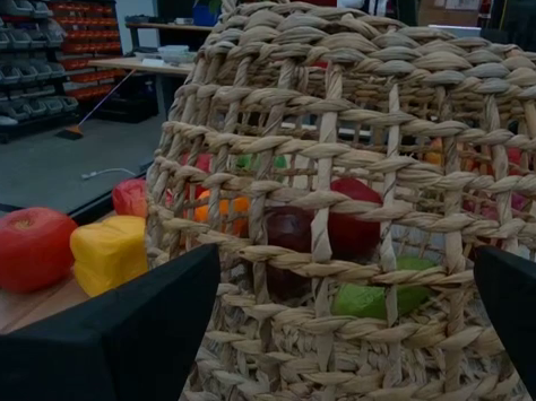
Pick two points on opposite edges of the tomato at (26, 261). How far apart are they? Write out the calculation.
Physical size ≈ 7.6 cm
Endpoints: (26, 209), (26, 291)
Size in pixels = 291 − 209 = 82 px
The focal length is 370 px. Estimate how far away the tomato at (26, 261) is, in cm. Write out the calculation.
Depth = focal length × physical size / size in pixels = 370 × 7.6 / 82 = 34.3 cm
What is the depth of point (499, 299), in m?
0.096
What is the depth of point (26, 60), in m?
3.572
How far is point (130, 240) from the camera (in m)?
0.315
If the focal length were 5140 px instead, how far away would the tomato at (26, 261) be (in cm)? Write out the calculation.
Depth = focal length × physical size / size in pixels = 5140 × 7.6 / 82 = 476.4 cm
